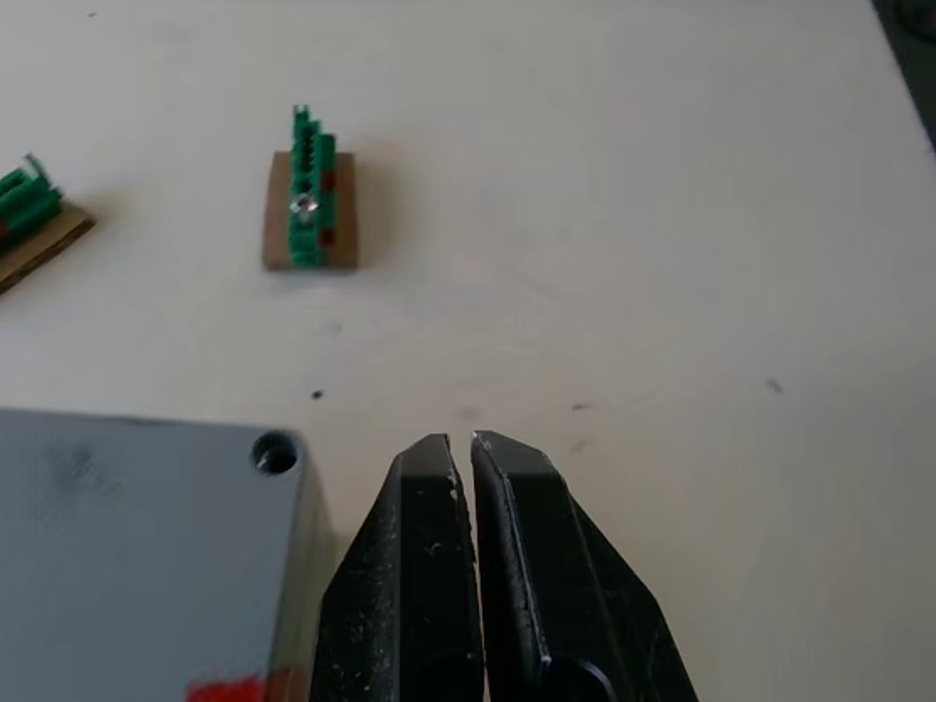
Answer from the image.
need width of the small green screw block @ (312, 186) 0.5 inches
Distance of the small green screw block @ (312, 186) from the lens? 7.3 inches
